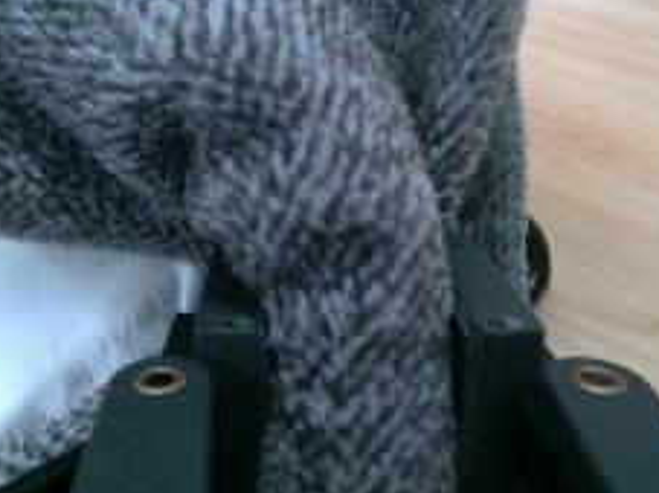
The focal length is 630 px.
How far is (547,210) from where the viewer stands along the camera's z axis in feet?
0.77

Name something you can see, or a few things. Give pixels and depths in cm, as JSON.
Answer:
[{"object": "cloth", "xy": [256, 71], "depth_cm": 7.5}]

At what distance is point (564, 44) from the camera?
0.29 metres

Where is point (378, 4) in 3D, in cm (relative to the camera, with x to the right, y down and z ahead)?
(0.7, -3.5, 9.0)

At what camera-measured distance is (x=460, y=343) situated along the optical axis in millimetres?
77

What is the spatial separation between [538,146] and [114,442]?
0.741ft

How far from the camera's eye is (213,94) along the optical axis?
0.247ft

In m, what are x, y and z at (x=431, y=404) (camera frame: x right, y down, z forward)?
(0.012, 0.019, 0.076)

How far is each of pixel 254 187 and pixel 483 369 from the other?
0.04 meters

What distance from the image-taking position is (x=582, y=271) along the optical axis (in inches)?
8.53

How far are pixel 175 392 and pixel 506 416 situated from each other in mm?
40

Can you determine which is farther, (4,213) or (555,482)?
(4,213)

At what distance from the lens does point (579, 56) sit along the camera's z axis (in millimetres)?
280

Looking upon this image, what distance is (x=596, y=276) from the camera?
215 mm

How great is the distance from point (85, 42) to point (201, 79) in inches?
0.63

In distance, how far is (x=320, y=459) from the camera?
7.5cm

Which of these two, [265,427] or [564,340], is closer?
[265,427]
